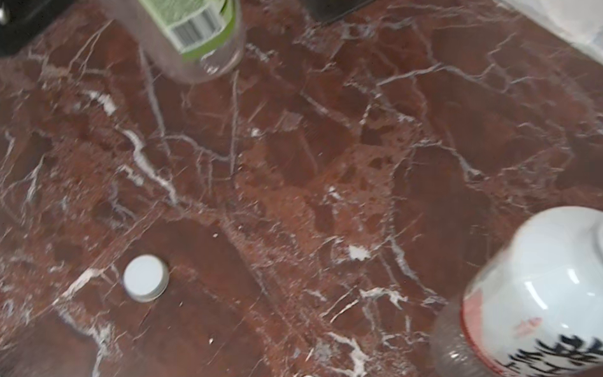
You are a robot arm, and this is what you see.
The distance between the lens and the white bottle at (561, 311) is 20.2 centimeters.
Looking at pixel (246, 358) and pixel (578, 197), the one further back is pixel (578, 197).
Measured point to point, the white bottle at (561, 311) and the marble at (349, 134) are 30.9 centimeters apart.
